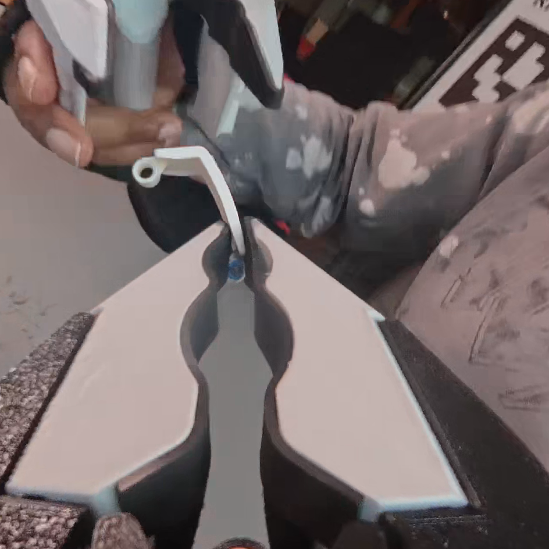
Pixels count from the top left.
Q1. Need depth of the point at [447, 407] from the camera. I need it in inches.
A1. approx. 3.1 in

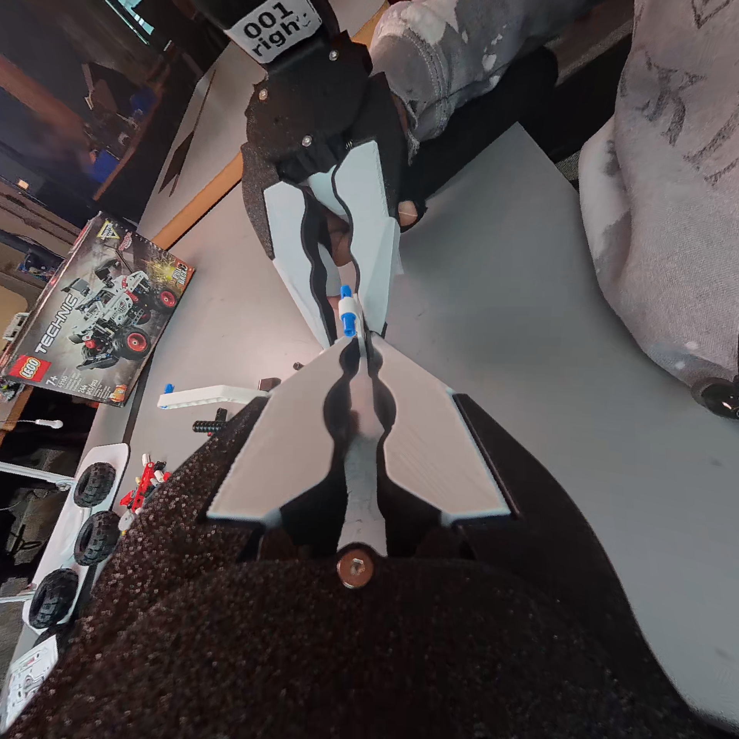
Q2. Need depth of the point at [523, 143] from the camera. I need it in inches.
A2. approx. 9.7 in

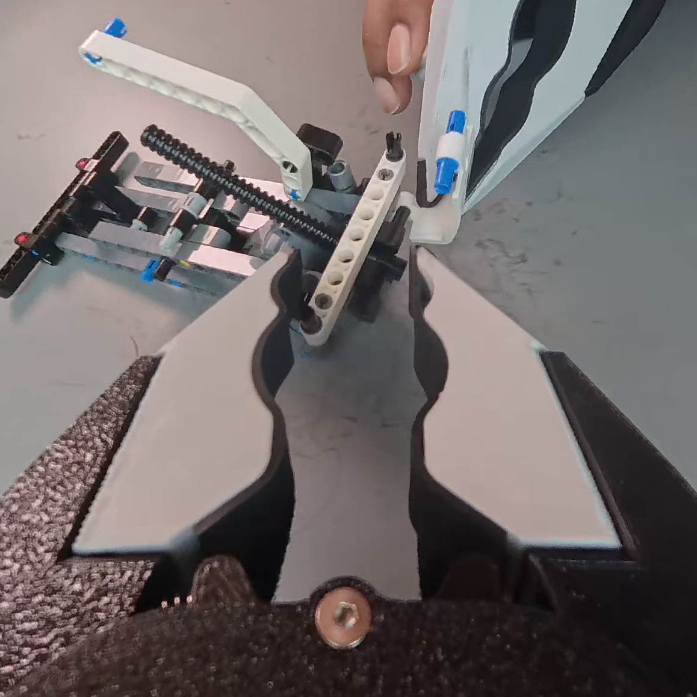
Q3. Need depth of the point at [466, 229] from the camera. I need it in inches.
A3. approx. 8.3 in

